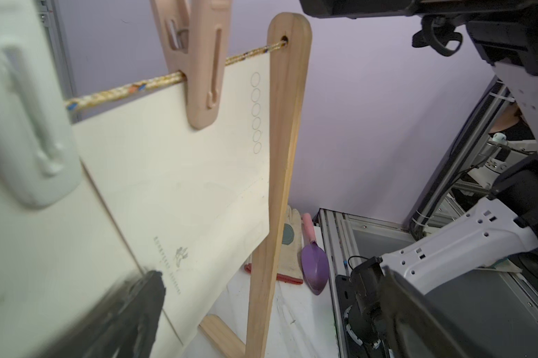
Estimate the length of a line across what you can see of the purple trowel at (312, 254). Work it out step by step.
Actual size ~ 19.7 cm
Edges: (305, 213), (320, 292)
Size in the image = sqrt((320 - 305)**2 + (292 - 213)**2) = 80 px
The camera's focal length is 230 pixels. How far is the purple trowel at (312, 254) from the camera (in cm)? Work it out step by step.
Depth = focal length * actual size / size in the image = 230 * 19.7 / 80 = 56.6 cm
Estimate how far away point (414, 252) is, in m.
0.370
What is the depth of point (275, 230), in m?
0.214
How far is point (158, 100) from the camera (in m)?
0.084
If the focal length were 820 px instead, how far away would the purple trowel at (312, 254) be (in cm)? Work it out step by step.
Depth = focal length * actual size / size in the image = 820 * 19.7 / 80 = 201.9 cm
